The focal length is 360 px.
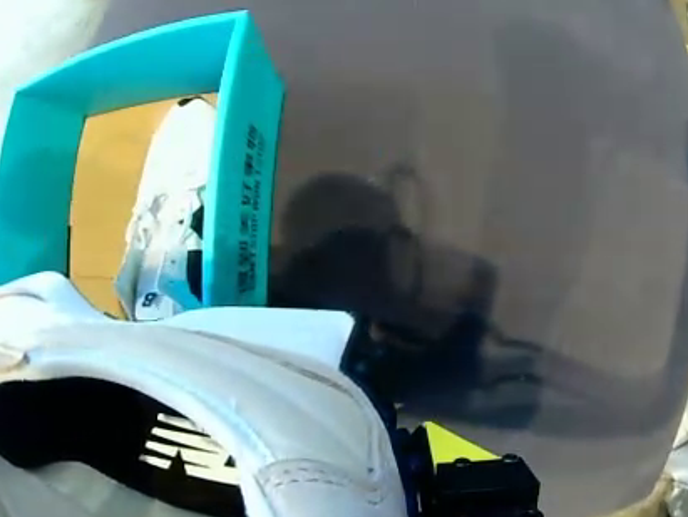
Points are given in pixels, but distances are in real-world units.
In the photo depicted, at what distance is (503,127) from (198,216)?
319 millimetres

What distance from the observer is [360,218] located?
0.35 m

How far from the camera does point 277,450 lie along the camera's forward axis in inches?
2.56

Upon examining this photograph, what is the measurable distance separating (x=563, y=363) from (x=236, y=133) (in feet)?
1.36

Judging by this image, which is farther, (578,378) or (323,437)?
(578,378)

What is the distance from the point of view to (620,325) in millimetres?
343

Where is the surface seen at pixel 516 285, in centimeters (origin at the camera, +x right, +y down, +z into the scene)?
(18.5, 2.7, 34.8)

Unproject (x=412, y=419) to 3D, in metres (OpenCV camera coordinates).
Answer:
(0.073, 0.178, 0.358)

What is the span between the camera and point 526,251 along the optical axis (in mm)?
346

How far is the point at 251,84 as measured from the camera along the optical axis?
25.9cm

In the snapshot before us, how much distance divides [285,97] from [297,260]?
17.6 cm

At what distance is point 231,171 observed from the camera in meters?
0.24

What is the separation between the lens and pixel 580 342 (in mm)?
346

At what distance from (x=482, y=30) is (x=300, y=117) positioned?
0.795 feet

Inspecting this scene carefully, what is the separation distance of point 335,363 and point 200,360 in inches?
1.65

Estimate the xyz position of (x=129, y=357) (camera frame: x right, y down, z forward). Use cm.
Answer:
(-6.2, 2.6, 8.4)

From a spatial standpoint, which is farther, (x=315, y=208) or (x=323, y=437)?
(x=315, y=208)

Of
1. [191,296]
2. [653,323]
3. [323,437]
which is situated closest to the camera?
[323,437]

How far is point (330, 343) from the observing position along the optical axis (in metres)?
0.12

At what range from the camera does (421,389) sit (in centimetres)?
35.7

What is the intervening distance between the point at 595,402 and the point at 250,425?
18.39 inches

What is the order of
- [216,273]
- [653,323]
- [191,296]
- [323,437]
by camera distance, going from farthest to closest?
[653,323] > [191,296] > [216,273] > [323,437]

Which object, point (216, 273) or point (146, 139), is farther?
point (146, 139)
